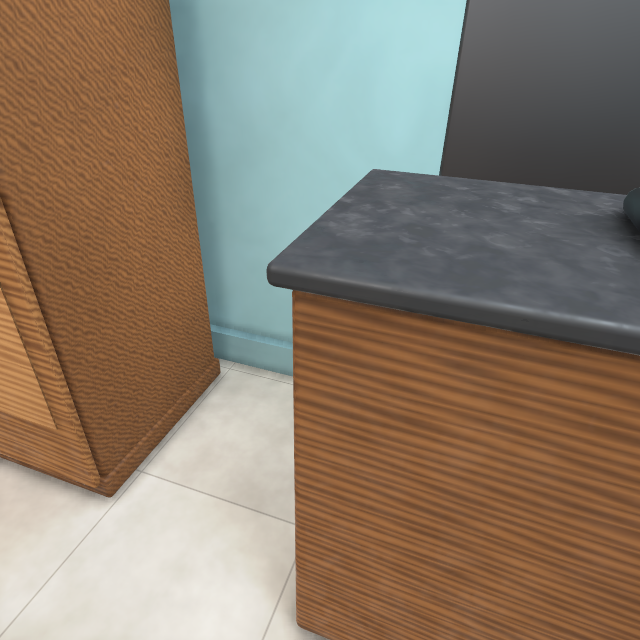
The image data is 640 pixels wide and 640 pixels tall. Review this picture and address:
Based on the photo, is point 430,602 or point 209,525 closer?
point 430,602

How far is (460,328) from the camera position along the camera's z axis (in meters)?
0.463

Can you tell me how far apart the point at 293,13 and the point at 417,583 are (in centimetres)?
123.9

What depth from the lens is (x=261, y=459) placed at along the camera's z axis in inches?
51.23

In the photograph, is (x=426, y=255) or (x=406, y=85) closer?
(x=426, y=255)

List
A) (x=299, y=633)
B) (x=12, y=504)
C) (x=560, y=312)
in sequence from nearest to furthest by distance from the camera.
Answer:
(x=560, y=312), (x=299, y=633), (x=12, y=504)

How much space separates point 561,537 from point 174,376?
1100mm

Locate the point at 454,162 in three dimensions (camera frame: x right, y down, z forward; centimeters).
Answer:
(33.7, -39.5, 112.4)

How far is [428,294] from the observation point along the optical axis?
0.437 meters

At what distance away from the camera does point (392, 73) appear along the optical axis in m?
1.078

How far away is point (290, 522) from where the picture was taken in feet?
3.716

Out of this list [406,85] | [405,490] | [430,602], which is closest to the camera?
[405,490]

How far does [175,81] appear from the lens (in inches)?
43.77

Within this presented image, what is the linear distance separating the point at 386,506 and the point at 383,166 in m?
0.876

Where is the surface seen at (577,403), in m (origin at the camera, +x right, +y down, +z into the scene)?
(0.265, 0.086, 0.460)

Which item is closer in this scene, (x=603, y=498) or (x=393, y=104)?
(x=603, y=498)

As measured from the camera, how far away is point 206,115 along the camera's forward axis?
128.9cm

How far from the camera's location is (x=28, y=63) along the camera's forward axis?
758 millimetres

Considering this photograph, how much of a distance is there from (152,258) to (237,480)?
2.105 ft

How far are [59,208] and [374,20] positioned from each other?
0.810 metres

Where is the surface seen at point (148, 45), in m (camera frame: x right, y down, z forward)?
(-0.385, -0.616, 1.005)

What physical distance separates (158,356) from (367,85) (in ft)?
2.975

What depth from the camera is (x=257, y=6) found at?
3.626 ft
